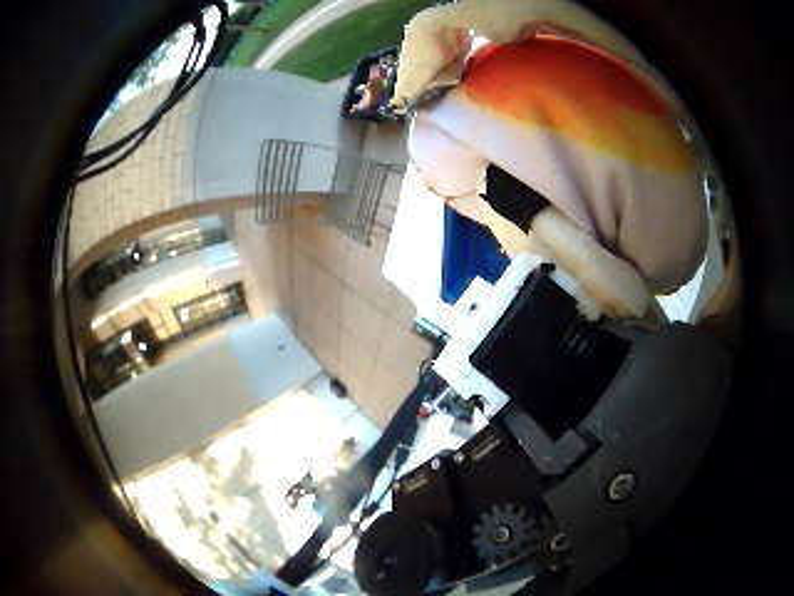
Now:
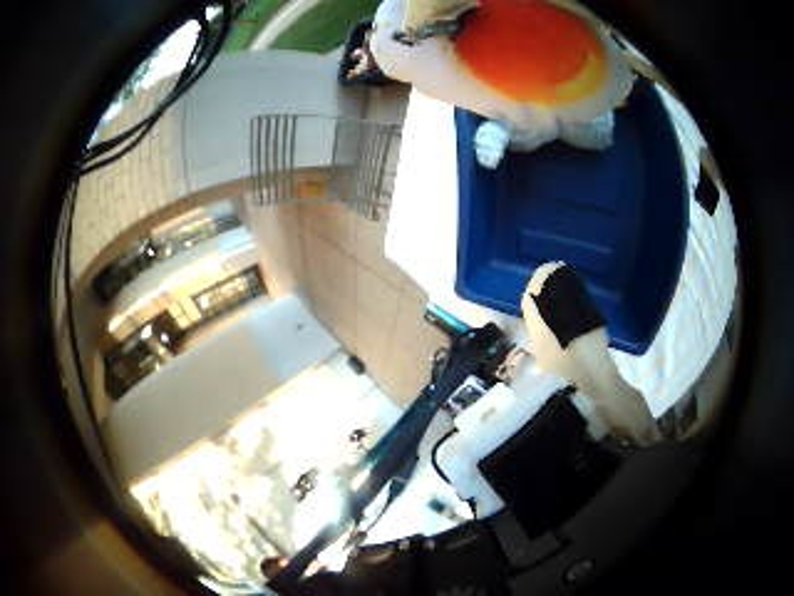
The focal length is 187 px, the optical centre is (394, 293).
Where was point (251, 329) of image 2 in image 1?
[232, 346]
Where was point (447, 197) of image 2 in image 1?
[436, 231]
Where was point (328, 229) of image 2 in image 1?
[318, 252]
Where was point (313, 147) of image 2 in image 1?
[314, 173]
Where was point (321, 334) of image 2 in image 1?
[303, 355]
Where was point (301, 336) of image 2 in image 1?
[282, 357]
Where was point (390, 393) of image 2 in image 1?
[373, 416]
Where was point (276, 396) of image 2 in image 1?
[256, 416]
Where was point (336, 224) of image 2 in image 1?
[326, 248]
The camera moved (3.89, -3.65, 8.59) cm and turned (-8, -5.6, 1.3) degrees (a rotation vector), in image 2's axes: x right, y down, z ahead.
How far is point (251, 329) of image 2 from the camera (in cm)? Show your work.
In image 1: (232, 346)
Lens distortion: too large to triangulate
Depth by eye: about 322.7 cm
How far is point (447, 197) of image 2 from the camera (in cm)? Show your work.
In image 1: (436, 231)
Lens distortion: too large to triangulate
Depth by eye: about 26.5 cm
